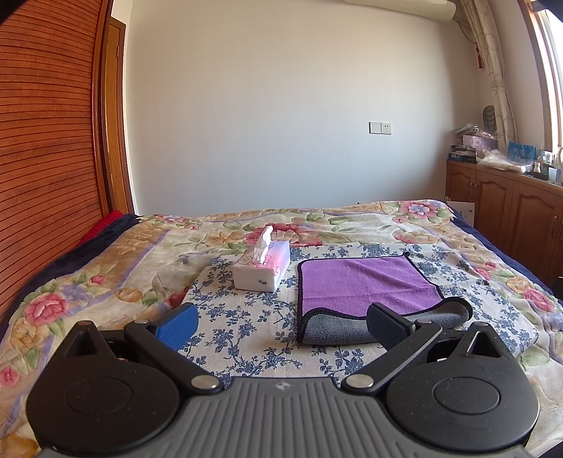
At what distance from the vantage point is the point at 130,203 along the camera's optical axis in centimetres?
175.4

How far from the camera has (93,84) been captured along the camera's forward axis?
656 mm

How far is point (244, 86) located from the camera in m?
1.527

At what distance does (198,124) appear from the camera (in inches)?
63.84

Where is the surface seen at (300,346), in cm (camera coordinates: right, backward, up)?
(2.4, -35.6, -14.7)

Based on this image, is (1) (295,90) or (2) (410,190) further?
(2) (410,190)

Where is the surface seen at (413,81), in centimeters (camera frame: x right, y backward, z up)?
(94.3, -146.5, 118.4)

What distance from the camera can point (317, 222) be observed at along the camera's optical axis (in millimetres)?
986

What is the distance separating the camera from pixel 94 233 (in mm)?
759

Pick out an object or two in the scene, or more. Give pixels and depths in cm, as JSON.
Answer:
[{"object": "purple towel", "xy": [366, 285], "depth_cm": 50.2}, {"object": "tissue box", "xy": [263, 268], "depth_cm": 49.6}, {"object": "bed", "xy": [105, 267], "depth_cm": 60.3}, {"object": "blue-flowered cloth", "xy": [246, 327], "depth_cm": 40.2}]

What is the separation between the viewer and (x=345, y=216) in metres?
1.008

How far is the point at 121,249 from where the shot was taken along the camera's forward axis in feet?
2.298

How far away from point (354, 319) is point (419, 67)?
197.5 cm

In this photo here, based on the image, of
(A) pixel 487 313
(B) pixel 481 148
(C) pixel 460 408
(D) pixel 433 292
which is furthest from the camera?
(B) pixel 481 148

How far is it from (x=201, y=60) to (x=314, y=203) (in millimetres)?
1338

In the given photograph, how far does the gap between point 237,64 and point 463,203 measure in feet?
5.910

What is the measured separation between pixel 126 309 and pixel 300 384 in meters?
0.553

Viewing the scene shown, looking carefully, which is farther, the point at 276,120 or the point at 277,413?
the point at 276,120
